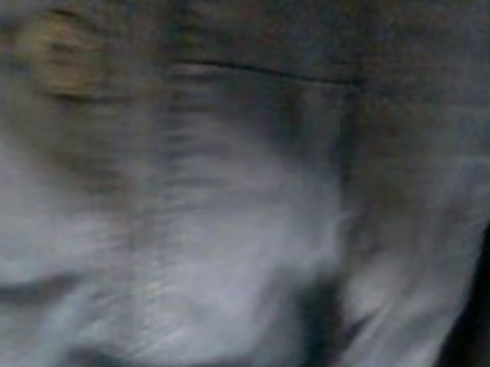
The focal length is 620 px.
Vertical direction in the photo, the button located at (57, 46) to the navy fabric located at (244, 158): down.
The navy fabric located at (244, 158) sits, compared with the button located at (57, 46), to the right in the photo.
